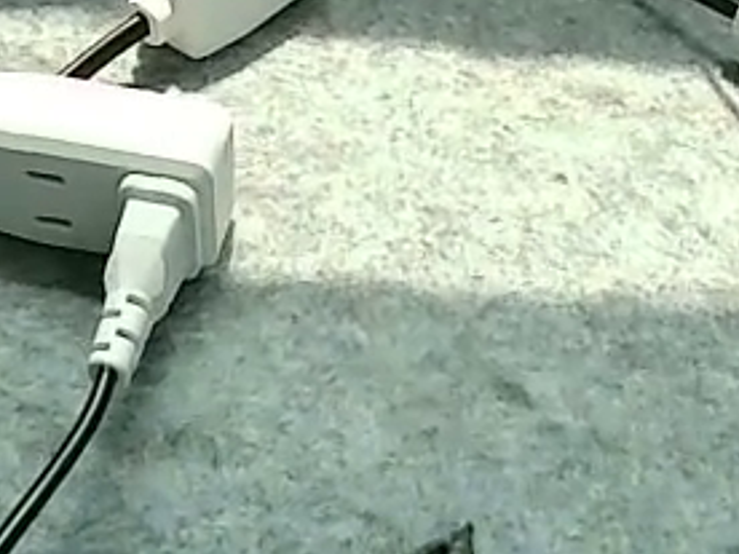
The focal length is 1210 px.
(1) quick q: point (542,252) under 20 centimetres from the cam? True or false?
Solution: False.
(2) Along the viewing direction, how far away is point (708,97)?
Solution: 31.2 centimetres.
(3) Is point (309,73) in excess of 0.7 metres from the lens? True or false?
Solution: False.
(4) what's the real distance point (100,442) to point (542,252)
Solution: 10.3 centimetres.
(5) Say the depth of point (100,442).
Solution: 22.5 centimetres.
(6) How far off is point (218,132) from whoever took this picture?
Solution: 23.9 centimetres.
